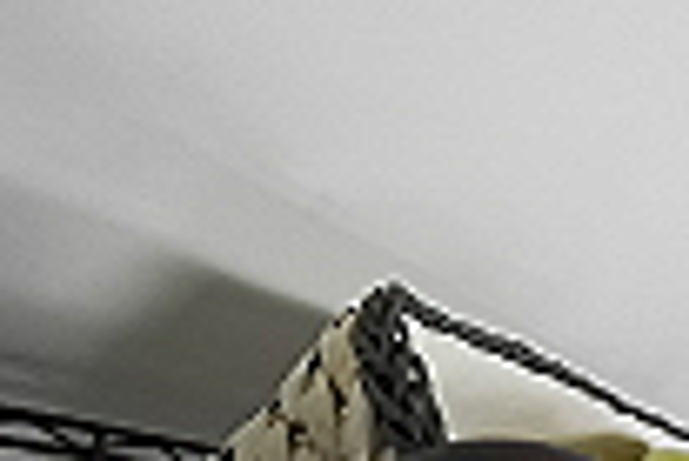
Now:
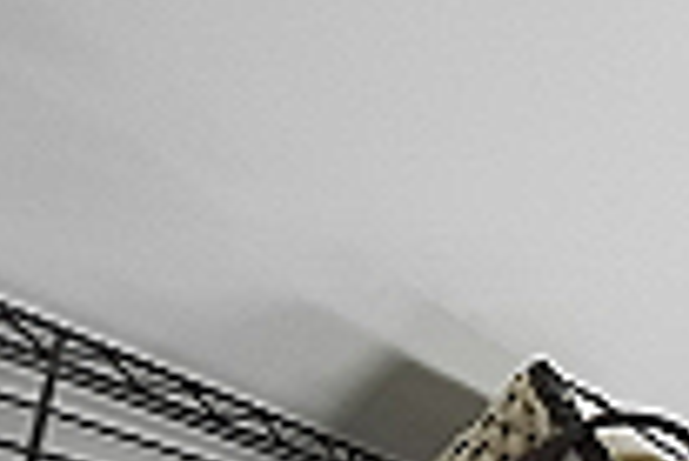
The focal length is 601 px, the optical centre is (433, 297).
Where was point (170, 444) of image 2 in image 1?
out of view
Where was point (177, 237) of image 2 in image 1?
out of view
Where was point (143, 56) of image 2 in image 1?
out of view
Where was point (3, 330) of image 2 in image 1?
out of view
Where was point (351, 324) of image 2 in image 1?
[82, 211]
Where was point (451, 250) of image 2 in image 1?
[253, 75]
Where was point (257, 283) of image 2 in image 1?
out of view
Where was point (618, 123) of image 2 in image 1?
out of view
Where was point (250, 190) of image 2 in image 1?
out of view
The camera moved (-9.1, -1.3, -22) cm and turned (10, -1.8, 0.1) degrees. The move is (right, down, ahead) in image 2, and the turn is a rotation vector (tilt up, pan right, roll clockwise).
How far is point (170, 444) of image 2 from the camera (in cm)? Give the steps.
In image 1: out of view, so can't triangulate
Estimated depth ≈ 50.3 cm
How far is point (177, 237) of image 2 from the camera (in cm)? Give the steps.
In image 1: out of view, so can't triangulate
Estimated depth ≈ 41.5 cm
